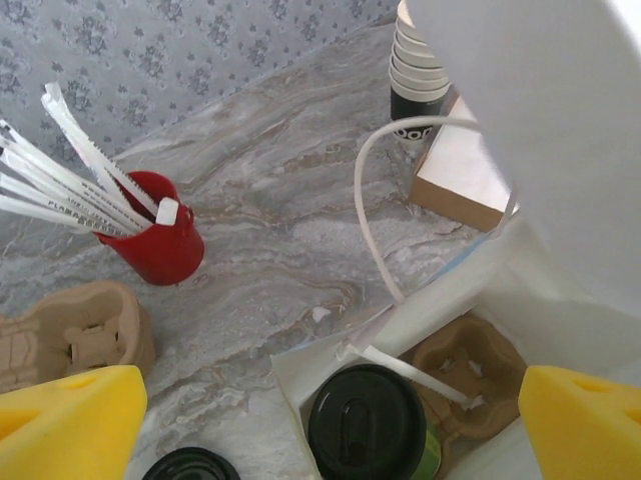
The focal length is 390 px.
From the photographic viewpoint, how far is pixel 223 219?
55.1 centimetres

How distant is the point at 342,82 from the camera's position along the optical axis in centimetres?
69.1

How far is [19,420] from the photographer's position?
7.1cm

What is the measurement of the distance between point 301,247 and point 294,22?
43.1 centimetres

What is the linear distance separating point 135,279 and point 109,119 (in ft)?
0.88

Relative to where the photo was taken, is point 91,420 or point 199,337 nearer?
point 91,420

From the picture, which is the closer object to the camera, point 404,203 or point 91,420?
point 91,420

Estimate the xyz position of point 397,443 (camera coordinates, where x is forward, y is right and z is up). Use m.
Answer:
(0.256, 0.047, -0.133)

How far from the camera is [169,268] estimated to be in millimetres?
472

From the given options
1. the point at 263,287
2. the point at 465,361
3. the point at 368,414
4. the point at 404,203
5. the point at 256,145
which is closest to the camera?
the point at 368,414

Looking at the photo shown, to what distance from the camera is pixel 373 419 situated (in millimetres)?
270

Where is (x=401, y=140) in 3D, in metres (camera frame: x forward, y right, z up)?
(0.608, 0.117, 0.155)

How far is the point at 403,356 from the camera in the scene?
1.340 ft

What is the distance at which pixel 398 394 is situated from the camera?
278mm

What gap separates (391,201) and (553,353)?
0.28 m

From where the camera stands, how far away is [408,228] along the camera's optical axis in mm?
531

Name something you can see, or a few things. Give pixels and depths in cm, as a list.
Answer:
- cardboard carrier (481, 365): 42.6 cm
- takeout coffee (366, 423): 27.2 cm

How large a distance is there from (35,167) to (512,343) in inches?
19.92
